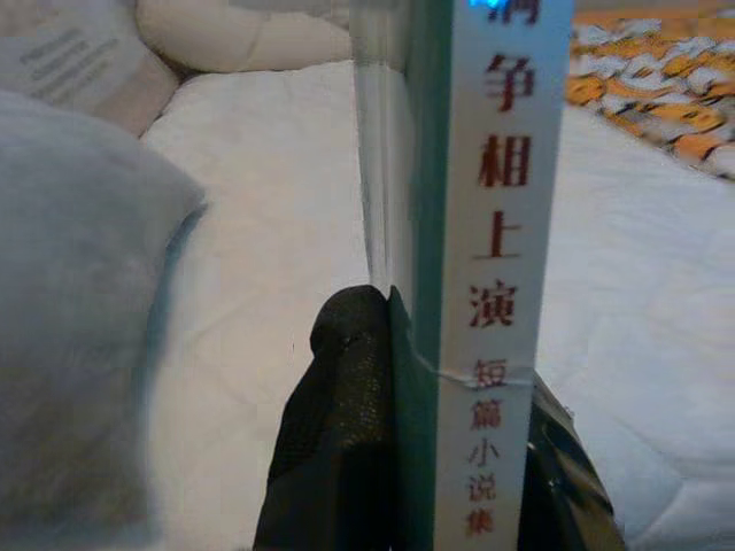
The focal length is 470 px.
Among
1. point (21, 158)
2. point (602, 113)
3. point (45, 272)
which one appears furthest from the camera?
point (602, 113)

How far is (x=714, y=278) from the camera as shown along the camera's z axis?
0.419 metres

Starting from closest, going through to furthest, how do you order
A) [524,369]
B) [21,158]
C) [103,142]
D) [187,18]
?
1. [524,369]
2. [21,158]
3. [103,142]
4. [187,18]

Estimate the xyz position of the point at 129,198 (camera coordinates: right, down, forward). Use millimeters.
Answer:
(-194, -63, 374)

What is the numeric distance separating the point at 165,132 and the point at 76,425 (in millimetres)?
666

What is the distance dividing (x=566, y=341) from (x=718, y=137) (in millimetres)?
463

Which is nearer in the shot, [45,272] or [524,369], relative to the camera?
[524,369]

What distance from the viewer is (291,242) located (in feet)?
1.610

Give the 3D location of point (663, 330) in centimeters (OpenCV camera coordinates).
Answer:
(23.4, 4.3, 37.4)

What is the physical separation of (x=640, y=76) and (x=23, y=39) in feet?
3.271

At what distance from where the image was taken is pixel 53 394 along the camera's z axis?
239 mm

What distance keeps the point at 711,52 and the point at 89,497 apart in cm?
125.0

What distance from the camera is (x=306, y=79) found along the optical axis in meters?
0.989

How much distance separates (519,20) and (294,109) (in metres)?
0.860

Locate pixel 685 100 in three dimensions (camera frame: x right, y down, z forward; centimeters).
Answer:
(50.2, -28.2, 74.8)

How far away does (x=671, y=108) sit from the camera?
72.8cm

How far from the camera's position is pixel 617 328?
1.237 ft

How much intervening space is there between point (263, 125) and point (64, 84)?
0.939 feet

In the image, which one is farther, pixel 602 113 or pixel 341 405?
pixel 602 113

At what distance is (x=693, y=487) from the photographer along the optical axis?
30.6cm

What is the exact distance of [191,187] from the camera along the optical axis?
526mm

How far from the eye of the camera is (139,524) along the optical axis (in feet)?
0.906
